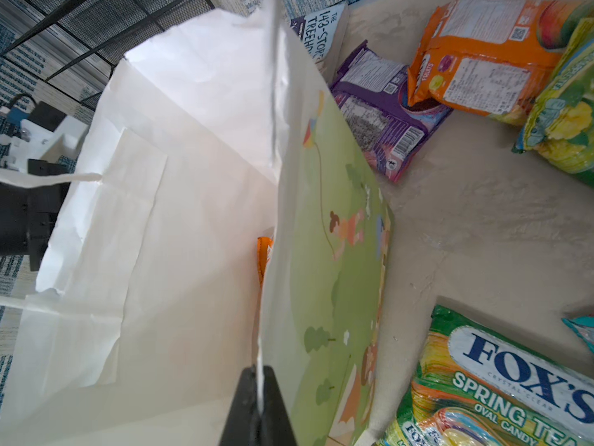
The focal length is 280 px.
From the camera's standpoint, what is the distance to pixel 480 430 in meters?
0.231

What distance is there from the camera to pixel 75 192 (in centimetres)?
15.3

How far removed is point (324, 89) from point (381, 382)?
0.268 m

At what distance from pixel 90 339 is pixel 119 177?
9.7cm

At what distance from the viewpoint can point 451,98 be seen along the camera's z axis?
31.4 centimetres

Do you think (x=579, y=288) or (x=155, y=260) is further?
(x=579, y=288)

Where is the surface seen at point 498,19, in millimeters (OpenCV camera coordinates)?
(200, -193, 318)

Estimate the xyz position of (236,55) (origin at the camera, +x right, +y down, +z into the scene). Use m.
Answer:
(-0.030, -0.077, 0.135)

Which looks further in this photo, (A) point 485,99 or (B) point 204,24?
(A) point 485,99

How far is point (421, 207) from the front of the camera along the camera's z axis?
328 millimetres

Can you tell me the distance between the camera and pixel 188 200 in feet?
0.689

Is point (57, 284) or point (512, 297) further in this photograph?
point (512, 297)

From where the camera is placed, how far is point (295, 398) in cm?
13.5

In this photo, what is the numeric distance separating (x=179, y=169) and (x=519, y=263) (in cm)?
30.5

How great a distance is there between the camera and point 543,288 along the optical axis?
27.0 cm

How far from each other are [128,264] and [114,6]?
56.8 cm

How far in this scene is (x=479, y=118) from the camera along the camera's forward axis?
33.3 centimetres

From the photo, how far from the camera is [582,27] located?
0.946ft

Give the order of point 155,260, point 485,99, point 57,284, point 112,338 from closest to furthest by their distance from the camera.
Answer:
point 57,284 → point 112,338 → point 155,260 → point 485,99

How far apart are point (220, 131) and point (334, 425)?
0.688 feet

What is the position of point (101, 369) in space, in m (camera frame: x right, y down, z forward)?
(-0.123, 0.086, 0.157)

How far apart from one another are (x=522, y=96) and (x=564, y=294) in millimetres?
169

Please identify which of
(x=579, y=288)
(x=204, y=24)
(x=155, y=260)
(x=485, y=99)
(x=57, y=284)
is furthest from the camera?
(x=485, y=99)
